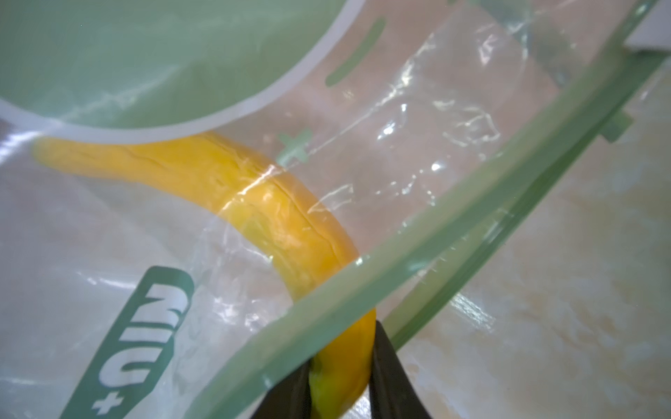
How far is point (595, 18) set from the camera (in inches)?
5.37

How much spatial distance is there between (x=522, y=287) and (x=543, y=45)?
131 mm

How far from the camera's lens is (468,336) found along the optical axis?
129mm

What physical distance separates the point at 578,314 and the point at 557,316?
0.033 feet

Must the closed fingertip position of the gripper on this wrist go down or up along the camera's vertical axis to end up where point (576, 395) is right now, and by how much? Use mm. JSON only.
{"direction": "down", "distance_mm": 41}

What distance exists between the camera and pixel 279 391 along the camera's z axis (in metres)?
0.062

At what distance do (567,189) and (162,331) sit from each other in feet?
0.786

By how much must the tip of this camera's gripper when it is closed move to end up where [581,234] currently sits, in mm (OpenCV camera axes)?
(133, -35, 32)

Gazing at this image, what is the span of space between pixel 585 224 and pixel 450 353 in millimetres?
99

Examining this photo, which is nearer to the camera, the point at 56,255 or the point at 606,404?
the point at 606,404

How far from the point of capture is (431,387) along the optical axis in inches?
5.07

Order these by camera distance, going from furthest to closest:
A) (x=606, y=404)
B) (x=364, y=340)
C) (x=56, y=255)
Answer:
(x=56, y=255) → (x=606, y=404) → (x=364, y=340)

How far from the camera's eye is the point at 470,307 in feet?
0.428

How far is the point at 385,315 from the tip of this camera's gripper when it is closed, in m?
0.043

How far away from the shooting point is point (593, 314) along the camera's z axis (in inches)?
4.86

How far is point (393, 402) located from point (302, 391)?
0.025m

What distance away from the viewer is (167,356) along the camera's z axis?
0.134 meters

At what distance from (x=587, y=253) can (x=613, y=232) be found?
0.017 metres

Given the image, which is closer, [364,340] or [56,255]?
[364,340]

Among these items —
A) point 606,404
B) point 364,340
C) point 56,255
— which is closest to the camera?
point 364,340

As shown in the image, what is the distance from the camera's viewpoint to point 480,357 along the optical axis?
5.02 inches

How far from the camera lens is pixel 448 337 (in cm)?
13.0

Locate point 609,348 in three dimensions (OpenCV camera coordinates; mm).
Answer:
(141, 70, 121)

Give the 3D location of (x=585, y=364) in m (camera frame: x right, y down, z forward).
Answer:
(0.130, 0.078, 0.122)

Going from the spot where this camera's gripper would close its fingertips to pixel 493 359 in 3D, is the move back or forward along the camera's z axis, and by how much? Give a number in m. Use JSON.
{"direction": "forward", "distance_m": 0.032}

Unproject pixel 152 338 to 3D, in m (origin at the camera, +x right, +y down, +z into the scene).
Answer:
(-0.104, 0.071, 0.133)
